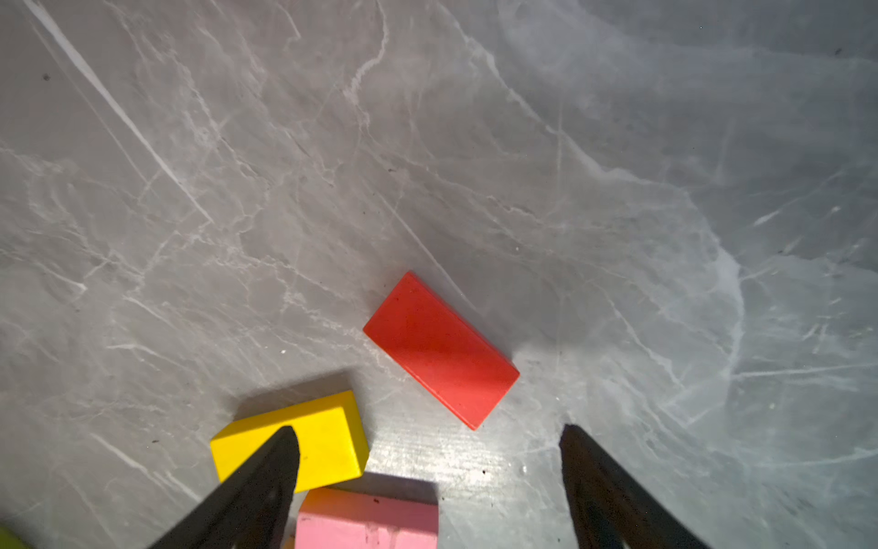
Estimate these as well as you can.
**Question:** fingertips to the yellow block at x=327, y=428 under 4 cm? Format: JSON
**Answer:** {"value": false}

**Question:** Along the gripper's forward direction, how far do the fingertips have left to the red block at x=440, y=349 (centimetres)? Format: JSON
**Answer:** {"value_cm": 3.5}

